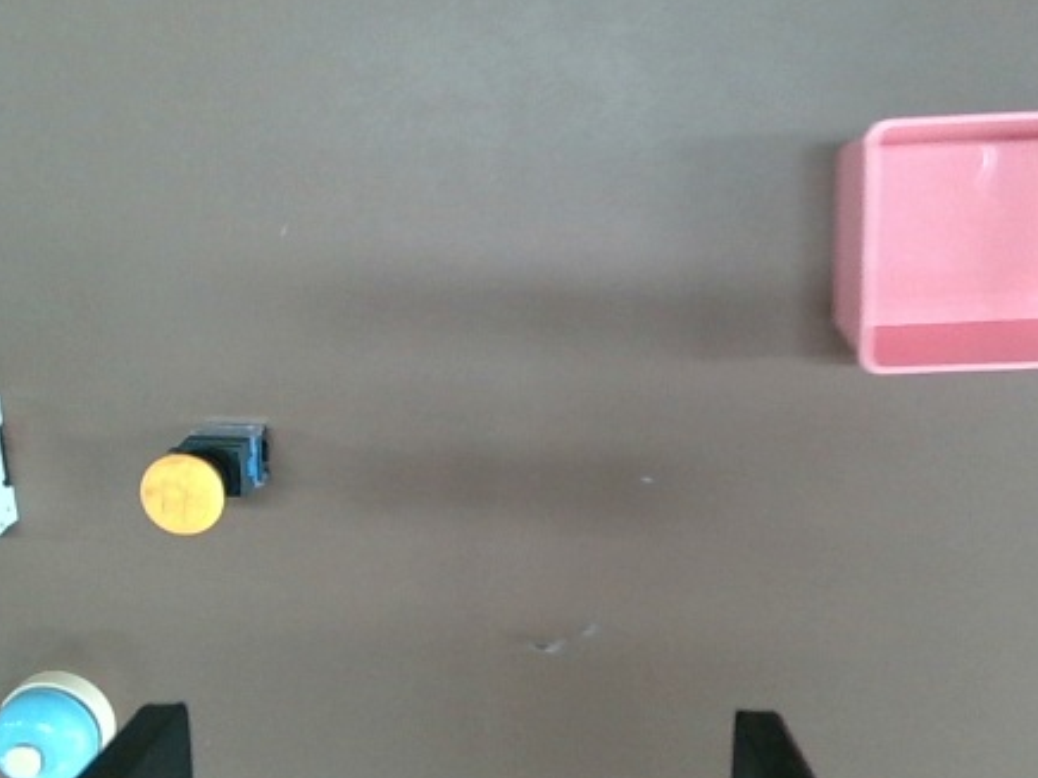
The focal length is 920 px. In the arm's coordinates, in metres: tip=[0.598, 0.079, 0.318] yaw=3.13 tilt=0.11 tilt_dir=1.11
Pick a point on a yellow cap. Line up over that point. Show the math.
Yellow cap: pixel (179, 488)
Going straight down, the gripper lands at: (533, 381)
Gap right in the picture ≈ -0.165 m
Gap up in the picture ≈ -0.037 m
Picture right, in the arm's axes = (cos(yaw), sin(yaw)) = (cos(3.13), sin(3.13)) = (-1.000, 0.012)
Picture up, in the arm's axes = (-sin(yaw), cos(yaw)) = (-0.012, -1.000)
Move = gap right · picture right + gap up · picture up = -0.165 · (-1.000, 0.012) + (-0.037) · (-0.012, -1.000) = (0.165, 0.035) m
New position = tip + move = (0.598, 0.079) + (0.165, 0.035) = (0.763, 0.114) m
Length of the move = √(0.165² + 0.035²) = 0.169 m
Lined up before the move (within 0.02 m)? 0.169 ≥ 0.02, so no
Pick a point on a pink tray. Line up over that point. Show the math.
Pink tray: pixel (1005, 241)
Going straight down, the gripper lands at: (533, 381)
Gap right in the picture ≈ 0.237 m
Gap up in the picture ≈ 0.071 m
Picture right, in the arm's axes = (cos(yaw), sin(yaw)) = (cos(3.13), sin(3.13)) = (-1.000, 0.012)
Picture up, in the arm's axes = (-sin(yaw), cos(yaw)) = (-0.012, -1.000)
Move = gap right · picture right + gap up · picture up = 0.237 · (-1.000, 0.012) + 0.071 · (-0.012, -1.000) = (-0.238, -0.068) m
New position = tip + move = (0.598, 0.079) + (-0.238, -0.068) = (0.360, 0.011) m
Length of the move = √((-0.238)² + (-0.068)²) = 0.248 m
Lined up before the move (within 0.02 m)? 0.248 ≥ 0.02, so no
